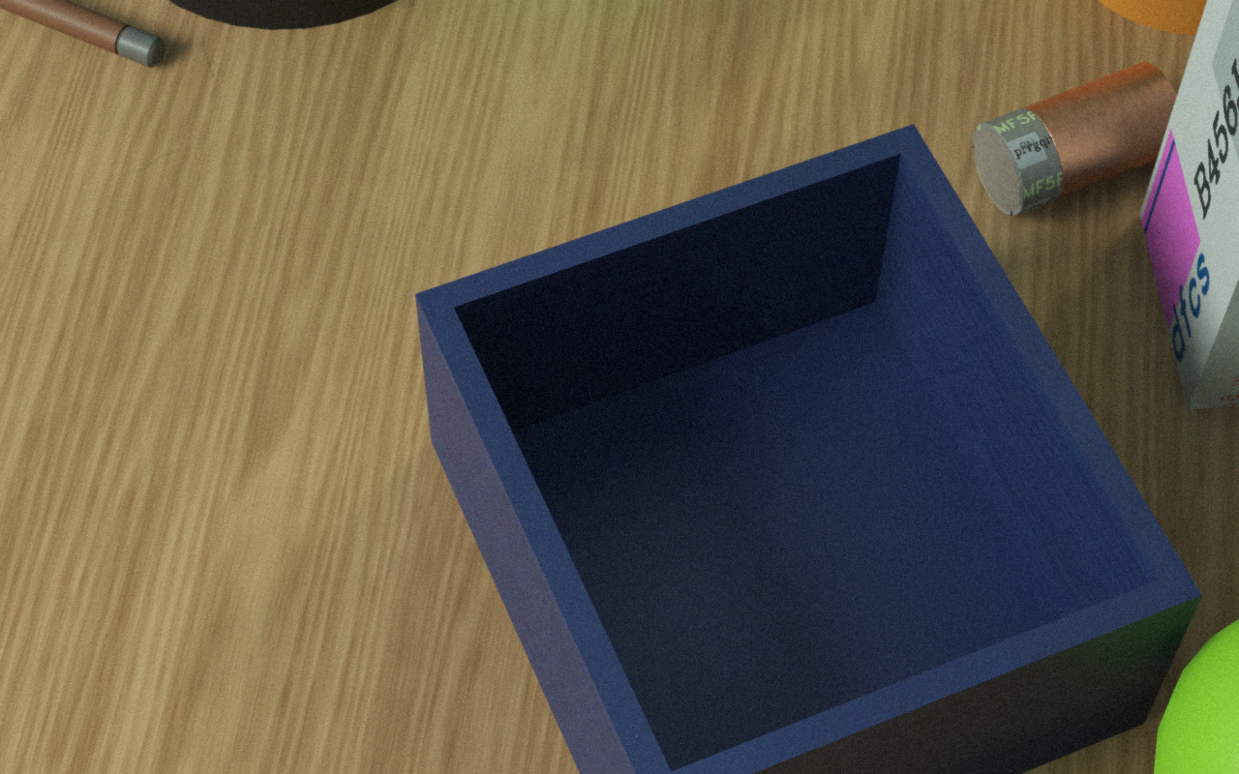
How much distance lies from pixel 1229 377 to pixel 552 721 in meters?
0.19

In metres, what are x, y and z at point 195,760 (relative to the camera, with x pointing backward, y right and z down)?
(-0.583, -0.099, 0.088)

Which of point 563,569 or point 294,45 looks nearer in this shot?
point 563,569

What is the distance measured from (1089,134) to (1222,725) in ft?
0.62

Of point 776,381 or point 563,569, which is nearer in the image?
point 563,569

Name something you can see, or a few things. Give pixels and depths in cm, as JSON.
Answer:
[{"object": "bin", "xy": [799, 488], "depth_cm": 62.0}]

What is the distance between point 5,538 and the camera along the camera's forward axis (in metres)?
0.61

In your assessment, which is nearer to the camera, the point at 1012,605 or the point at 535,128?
the point at 1012,605

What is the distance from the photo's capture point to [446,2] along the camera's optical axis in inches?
27.79

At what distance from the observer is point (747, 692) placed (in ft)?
1.94

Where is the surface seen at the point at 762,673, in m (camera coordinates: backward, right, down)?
(-0.593, 0.034, 0.068)

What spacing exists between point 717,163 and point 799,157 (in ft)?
0.07

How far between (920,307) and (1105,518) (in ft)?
0.29

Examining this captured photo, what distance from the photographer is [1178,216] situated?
0.63 meters

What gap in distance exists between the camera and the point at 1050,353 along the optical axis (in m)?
0.57

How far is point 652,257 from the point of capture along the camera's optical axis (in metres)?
0.59

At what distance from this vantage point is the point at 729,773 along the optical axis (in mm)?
511

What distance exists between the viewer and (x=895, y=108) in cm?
68.7
